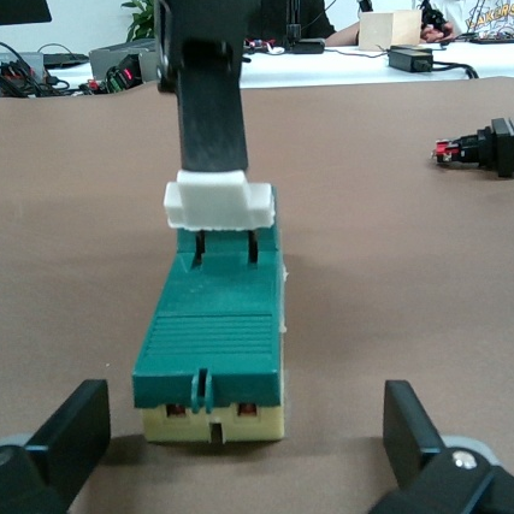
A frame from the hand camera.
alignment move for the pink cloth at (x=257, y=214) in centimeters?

Pink cloth not found.

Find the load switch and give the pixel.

(x=210, y=341)

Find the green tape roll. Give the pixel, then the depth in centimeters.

No green tape roll in view.

